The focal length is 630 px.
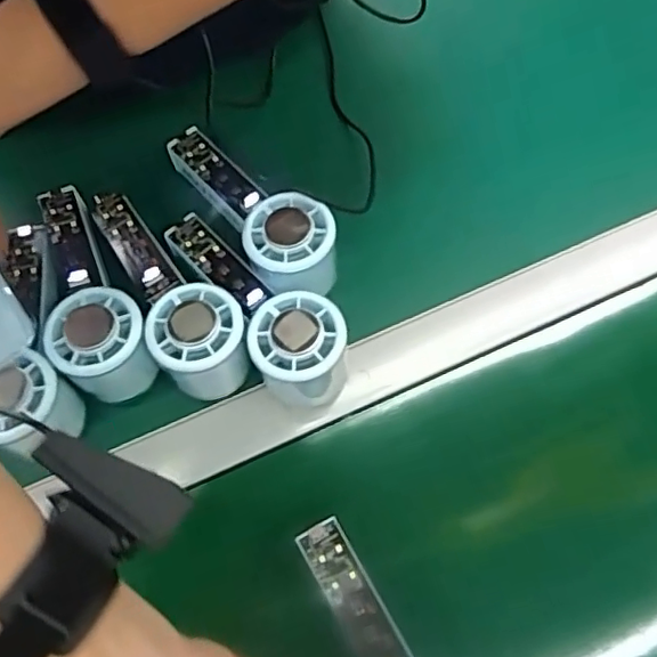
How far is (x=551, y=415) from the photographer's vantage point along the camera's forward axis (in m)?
1.085

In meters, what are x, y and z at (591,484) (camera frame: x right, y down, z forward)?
(0.424, 0.251, 1.022)

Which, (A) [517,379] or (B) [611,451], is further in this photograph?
(A) [517,379]

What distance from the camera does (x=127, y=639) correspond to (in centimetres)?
24.7

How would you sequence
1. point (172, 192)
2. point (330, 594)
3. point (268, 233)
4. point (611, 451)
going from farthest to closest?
point (611, 451) → point (172, 192) → point (268, 233) → point (330, 594)

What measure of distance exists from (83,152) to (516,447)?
89.4 centimetres

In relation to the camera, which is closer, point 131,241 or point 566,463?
point 131,241

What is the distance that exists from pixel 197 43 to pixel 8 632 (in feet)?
1.107

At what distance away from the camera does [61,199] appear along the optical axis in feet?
1.419

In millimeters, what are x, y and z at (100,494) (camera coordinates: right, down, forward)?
(-97, 71, 266)

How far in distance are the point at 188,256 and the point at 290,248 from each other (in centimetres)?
7.4

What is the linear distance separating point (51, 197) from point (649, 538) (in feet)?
3.084

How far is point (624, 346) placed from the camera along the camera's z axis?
1006mm

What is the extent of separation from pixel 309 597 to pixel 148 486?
88.7 cm

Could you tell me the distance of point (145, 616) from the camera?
258mm

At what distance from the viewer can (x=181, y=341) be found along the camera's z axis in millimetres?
368

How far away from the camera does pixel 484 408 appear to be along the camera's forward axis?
3.781 feet

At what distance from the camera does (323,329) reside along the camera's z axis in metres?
0.372

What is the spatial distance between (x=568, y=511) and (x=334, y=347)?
0.815m

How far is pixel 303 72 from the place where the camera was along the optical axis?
0.524 meters

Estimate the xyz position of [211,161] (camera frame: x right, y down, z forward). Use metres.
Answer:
(-0.082, -0.117, 0.442)

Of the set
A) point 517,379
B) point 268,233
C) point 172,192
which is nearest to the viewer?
point 268,233

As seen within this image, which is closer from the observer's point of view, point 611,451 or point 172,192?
point 172,192
